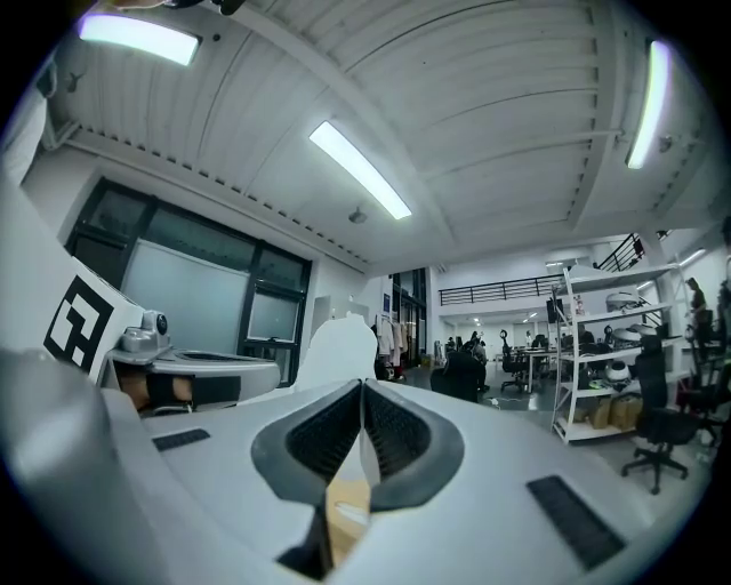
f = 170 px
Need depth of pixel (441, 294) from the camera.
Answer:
529.7 cm
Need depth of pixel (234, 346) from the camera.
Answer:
197.7 cm
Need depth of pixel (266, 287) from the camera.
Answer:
238.1 cm
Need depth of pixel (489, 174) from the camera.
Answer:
131.8 cm
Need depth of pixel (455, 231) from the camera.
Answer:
232.6 cm
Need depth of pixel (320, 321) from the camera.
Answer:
242.7 cm
